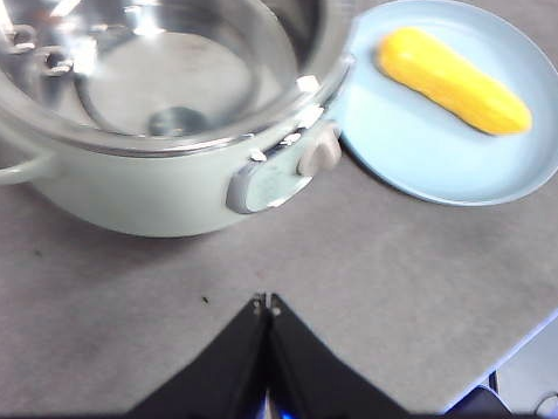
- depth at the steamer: 29 cm
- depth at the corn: 42 cm
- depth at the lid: 41 cm
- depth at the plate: 43 cm
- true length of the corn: 14 cm
